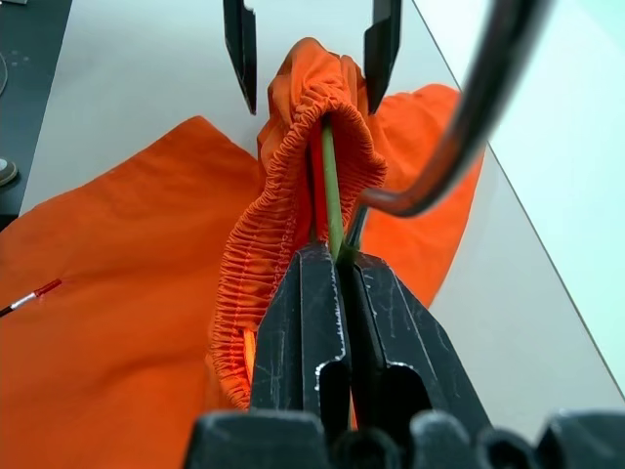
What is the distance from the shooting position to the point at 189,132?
0.255 m

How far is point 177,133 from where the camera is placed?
0.254m

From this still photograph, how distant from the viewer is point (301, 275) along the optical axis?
7.4 cm

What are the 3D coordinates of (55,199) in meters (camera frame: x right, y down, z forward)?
(-0.148, -0.020, 0.224)

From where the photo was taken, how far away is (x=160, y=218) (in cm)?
22.5

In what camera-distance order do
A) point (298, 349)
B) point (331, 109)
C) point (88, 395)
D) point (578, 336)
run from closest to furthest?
point (298, 349), point (331, 109), point (88, 395), point (578, 336)

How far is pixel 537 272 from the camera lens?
0.262 meters

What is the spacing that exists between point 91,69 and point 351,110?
26.3cm

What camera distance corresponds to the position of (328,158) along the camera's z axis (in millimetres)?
122

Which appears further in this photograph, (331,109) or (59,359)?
(59,359)

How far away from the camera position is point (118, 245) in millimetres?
212

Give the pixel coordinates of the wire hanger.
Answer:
[332,195]

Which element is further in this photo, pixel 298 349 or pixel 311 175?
pixel 311 175

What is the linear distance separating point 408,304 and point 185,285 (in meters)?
0.166

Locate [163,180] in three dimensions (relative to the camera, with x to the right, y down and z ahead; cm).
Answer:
(-9.0, -3.4, 24.0)

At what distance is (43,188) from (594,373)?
0.359m

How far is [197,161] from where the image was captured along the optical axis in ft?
0.818

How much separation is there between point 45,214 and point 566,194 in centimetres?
36.8
